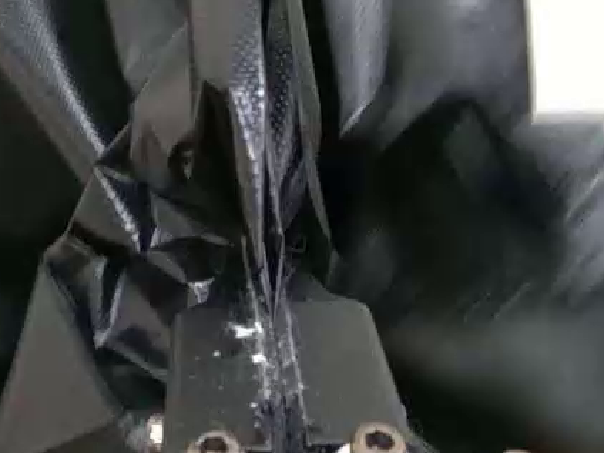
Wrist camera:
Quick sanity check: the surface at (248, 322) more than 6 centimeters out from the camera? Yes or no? yes
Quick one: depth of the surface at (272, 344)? roughly 11.8 centimeters
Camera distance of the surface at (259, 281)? roughly 13.1 centimeters
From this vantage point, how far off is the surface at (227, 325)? roughly 12.3 centimeters
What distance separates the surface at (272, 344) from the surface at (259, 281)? roughly 1.5 centimeters
